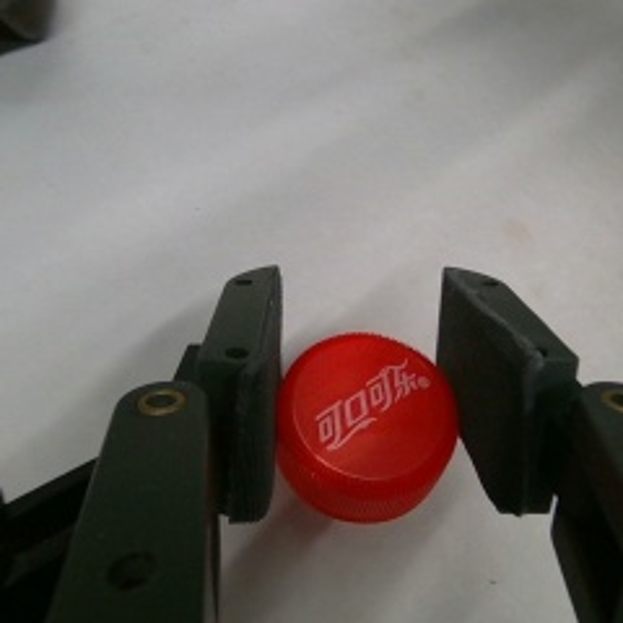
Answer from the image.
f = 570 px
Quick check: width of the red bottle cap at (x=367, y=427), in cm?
Something like 2.8 cm.

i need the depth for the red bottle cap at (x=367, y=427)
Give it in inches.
Its depth is about 3.4 in.

